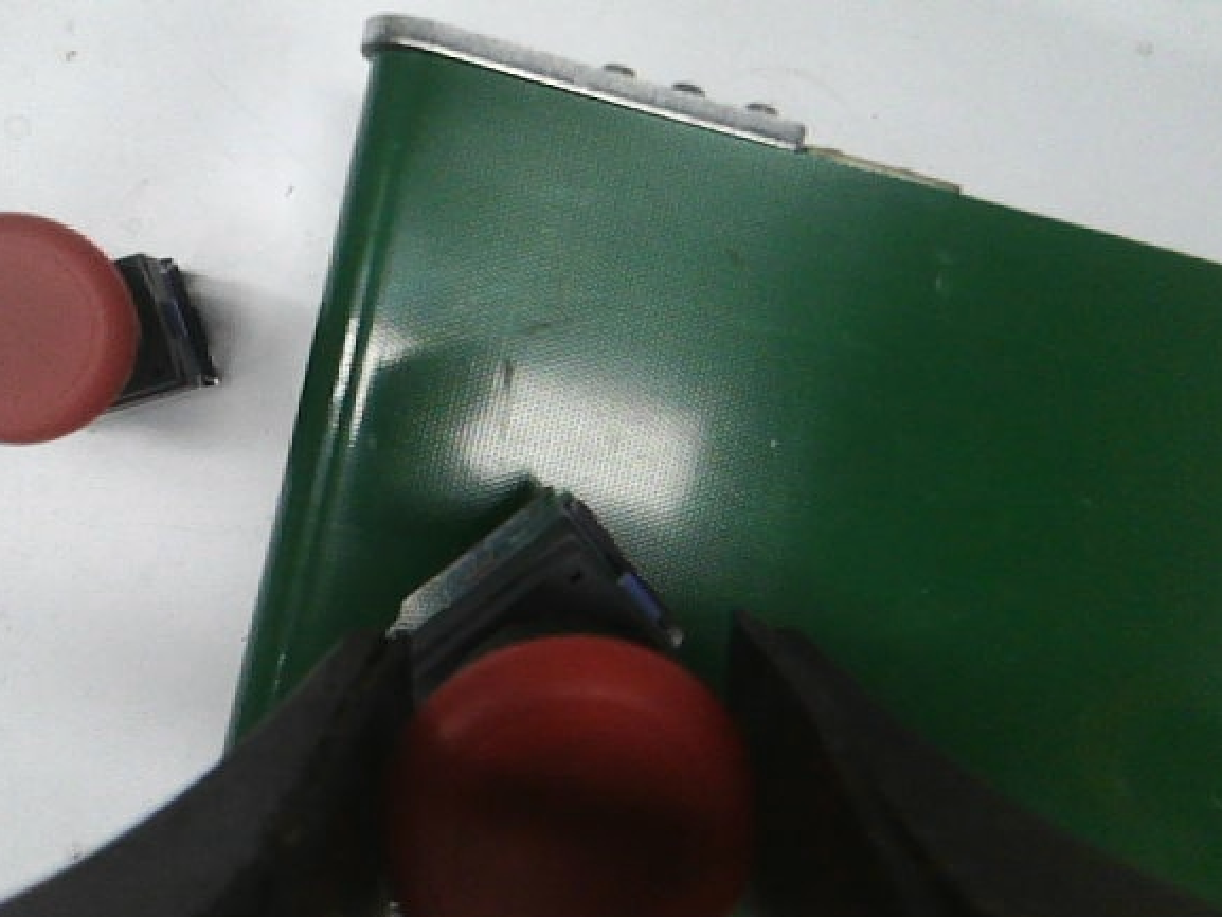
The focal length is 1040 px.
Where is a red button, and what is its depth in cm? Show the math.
Position in the image: (15, 329)
Endpoints: (14, 214), (14, 441)
Size in pixels = 441 − 214 = 227 px
Actual size ≈ 3.8 cm
Depth = focal length × actual size / size in pixels = 1040 × 3.8 / 227 = 17.4 cm
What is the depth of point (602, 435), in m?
0.191
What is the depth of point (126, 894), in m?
0.068
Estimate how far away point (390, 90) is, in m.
0.185
